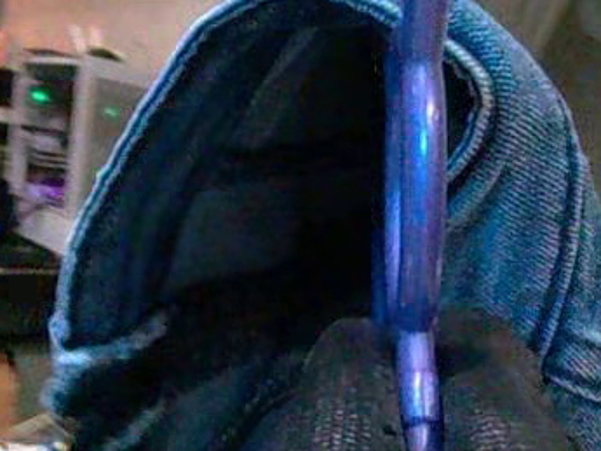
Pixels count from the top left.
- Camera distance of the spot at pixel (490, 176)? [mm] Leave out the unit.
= 108
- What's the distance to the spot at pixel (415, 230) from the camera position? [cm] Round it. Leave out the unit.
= 8
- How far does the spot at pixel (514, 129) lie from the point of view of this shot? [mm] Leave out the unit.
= 106
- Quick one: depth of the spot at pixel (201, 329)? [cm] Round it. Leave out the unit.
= 17
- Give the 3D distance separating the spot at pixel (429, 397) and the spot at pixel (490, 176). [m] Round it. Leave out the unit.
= 0.05
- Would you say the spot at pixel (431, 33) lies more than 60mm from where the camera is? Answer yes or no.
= Yes.
